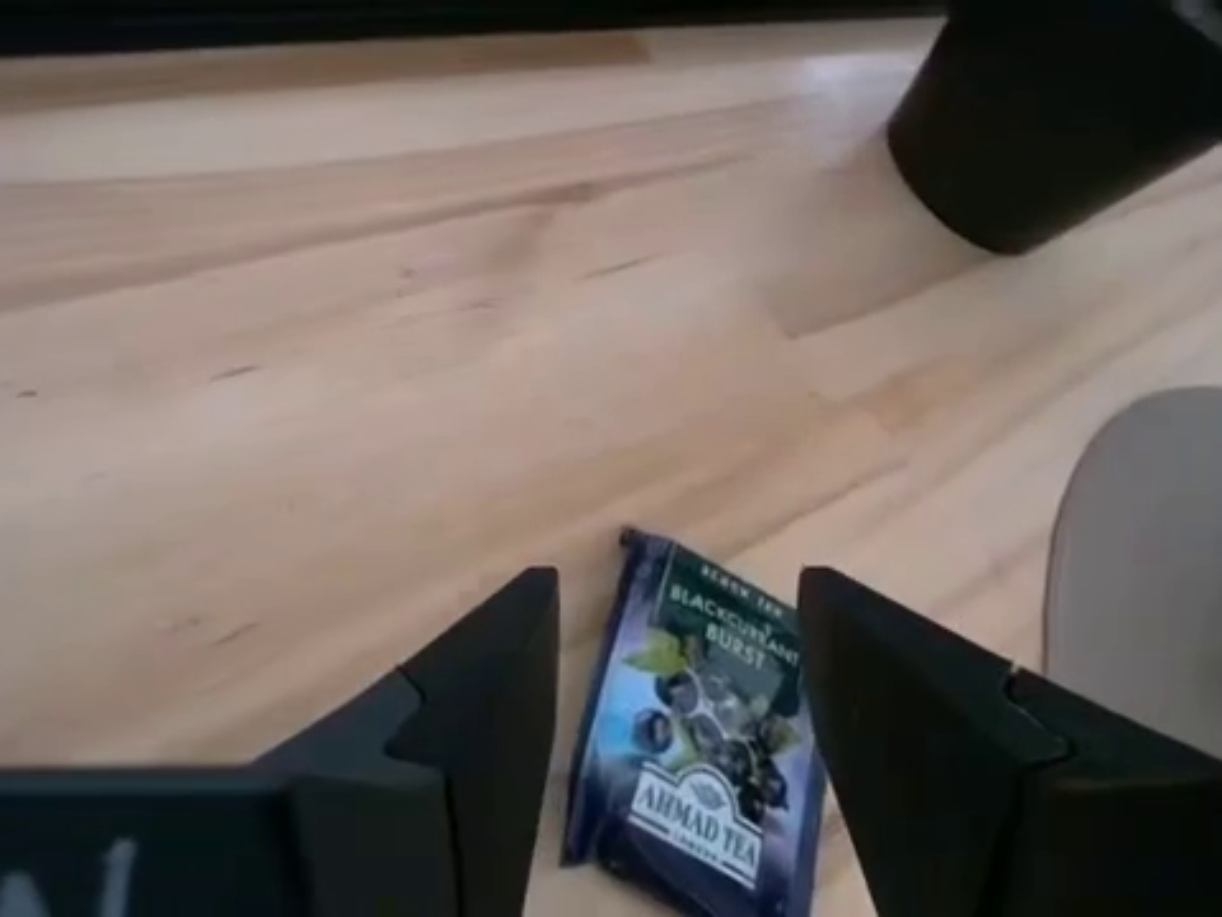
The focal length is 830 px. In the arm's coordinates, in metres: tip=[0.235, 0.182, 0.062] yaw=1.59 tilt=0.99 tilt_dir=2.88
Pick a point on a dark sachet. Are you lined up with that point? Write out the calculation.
Dark sachet: pixel (693, 803)
Spot straight below the gripper: (523, 741)
Gap right in the image ~ 0.033 m
Gap up in the image ~ -0.011 m
Image right, in the arm's axes = (cos(yaw), sin(yaw)) = (cos(1.59), sin(1.59)) = (-0.019, 1.000)
Image up, in the arm's axes = (-sin(yaw), cos(yaw)) = (-1.000, -0.019)
Move = gap right * image right + gap up * image up = 0.033 * (-0.019, 1.000) + (-0.011) * (-1.000, -0.019) = (0.010, 0.033) m
New position = tip + move = (0.235, 0.182) + (0.010, 0.033) = (0.245, 0.215) m
Length of the move = sqrt(0.010**2 + 0.033**2) = 0.034 m
Lined up (within 0.02 m)? 0.034 >= 0.02, so no
